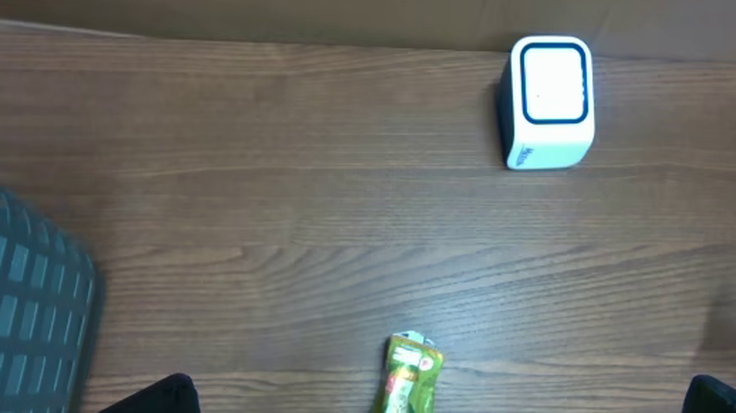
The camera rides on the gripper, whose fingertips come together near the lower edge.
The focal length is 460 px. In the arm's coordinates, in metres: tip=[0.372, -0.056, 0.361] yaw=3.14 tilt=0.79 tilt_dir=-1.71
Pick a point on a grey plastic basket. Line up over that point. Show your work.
Grey plastic basket: at (40, 288)
Where the gripper would land: (380, 395)
Error right in the image ~ -0.252 m
Error up in the image ~ 0.071 m
Image right, in the arm's axes = (cos(yaw), sin(yaw)) = (cos(3.14), sin(3.14)) = (-1.000, 0.002)
Image up, in the arm's axes = (-sin(yaw), cos(yaw)) = (-0.002, -1.000)
Move = error right * image right + error up * image up = -0.252 * (-1.000, 0.002) + 0.071 * (-0.002, -1.000) = (0.252, -0.072) m
Target = tip + move = (0.372, -0.056) + (0.252, -0.072) = (0.624, -0.128) m
Length of the move = sqrt(0.252**2 + (-0.072)**2) = 0.262 m
Lined up to begin with (within 0.02 m)? 0.262 >= 0.02, so no
